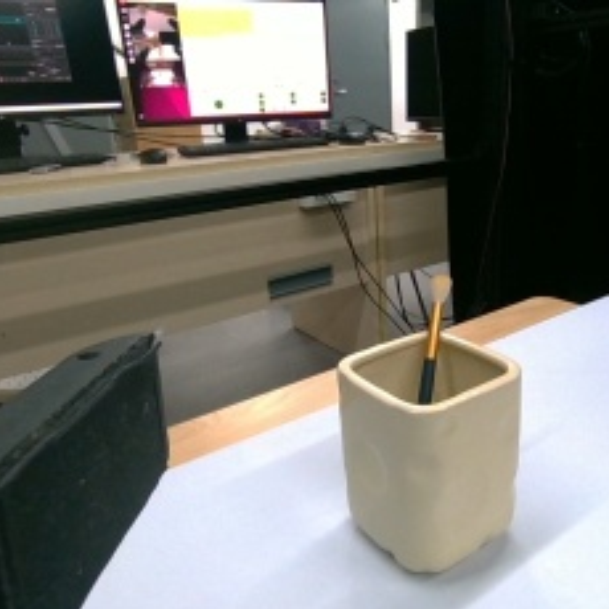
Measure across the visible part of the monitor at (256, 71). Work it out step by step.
Actual size ≈ 58.4 cm
Opposite edges: (128, 71), (327, 71)
Size in the image = 327 − 128 = 199 px
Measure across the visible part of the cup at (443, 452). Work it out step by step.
Actual size ≈ 9.4 cm
Opposite edges: (345, 452), (517, 452)
Size in the image = 517 − 345 = 172 px
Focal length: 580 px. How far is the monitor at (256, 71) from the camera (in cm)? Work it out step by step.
Distance from the camera = focal length × actual size / size in the image = 580 × 58.4 / 199 = 170.2 cm
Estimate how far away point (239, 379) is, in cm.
193.2
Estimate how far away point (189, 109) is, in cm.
168.1
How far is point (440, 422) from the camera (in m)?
0.271
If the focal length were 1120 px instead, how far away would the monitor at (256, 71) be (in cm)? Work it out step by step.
Distance from the camera = focal length × actual size / size in the image = 1120 × 58.4 / 199 = 328.7 cm
